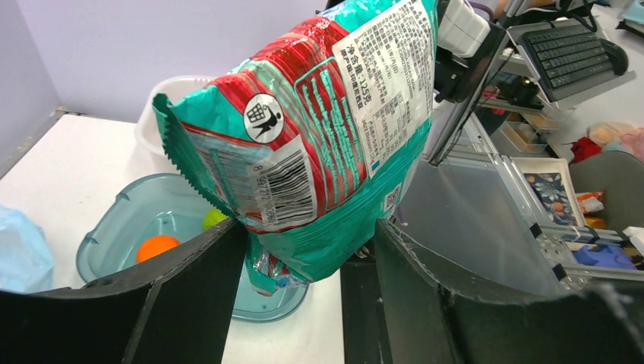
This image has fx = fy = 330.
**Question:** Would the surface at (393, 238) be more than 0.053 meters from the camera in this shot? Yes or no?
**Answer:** yes

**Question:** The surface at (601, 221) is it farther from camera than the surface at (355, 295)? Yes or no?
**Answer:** yes

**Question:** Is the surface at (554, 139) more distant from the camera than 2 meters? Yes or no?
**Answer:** yes

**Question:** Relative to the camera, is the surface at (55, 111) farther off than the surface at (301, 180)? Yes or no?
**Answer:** yes

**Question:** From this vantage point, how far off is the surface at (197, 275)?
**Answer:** approximately 0.092 meters

